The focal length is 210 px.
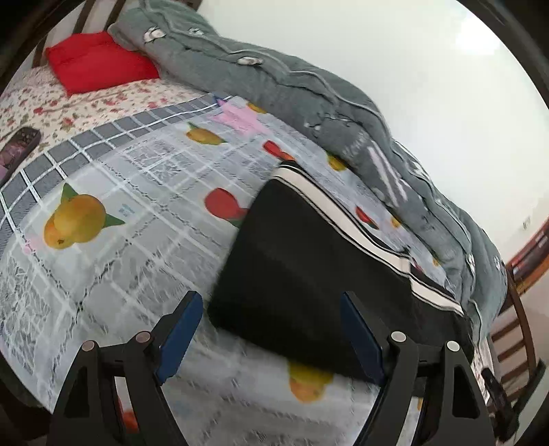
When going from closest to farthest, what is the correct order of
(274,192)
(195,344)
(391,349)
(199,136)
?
1. (391,349)
2. (195,344)
3. (274,192)
4. (199,136)

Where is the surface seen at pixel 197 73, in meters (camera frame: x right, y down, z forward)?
(-0.187, -0.414, 0.388)

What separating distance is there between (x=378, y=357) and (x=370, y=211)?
1.579ft

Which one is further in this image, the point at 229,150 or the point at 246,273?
the point at 229,150

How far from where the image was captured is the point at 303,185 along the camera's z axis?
278 millimetres

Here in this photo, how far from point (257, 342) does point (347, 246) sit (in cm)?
17.3

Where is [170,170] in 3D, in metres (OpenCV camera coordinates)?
(-0.115, -0.076, 0.212)

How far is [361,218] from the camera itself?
435mm

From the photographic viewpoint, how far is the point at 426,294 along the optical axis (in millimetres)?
360

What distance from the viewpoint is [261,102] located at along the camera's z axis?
0.474 meters

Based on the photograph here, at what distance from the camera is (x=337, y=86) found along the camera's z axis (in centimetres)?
45.3

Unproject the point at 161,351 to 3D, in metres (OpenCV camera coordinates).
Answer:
(-0.040, 0.042, 0.061)

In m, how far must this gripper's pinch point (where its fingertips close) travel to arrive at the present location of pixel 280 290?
0.026

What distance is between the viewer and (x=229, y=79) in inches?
16.37

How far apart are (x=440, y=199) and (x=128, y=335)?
765 millimetres

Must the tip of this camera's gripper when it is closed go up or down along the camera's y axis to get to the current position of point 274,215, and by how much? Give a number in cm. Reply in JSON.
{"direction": "up", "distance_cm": 5.7}

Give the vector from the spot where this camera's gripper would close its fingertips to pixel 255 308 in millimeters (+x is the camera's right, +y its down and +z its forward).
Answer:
(-11, 13, 8)

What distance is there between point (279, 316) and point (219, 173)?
7.49 inches

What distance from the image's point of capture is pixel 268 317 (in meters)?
0.140

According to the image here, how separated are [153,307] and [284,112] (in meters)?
0.525

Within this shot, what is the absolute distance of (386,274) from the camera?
10.59 inches

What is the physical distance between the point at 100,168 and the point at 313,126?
0.478m

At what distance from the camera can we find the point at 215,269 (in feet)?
0.563

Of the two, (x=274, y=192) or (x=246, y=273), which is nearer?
(x=246, y=273)

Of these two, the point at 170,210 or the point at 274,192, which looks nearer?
the point at 170,210

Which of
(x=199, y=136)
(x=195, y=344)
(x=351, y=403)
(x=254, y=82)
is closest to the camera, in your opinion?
(x=195, y=344)

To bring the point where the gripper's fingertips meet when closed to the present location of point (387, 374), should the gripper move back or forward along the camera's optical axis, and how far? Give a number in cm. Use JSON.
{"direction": "back", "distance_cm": 7.8}
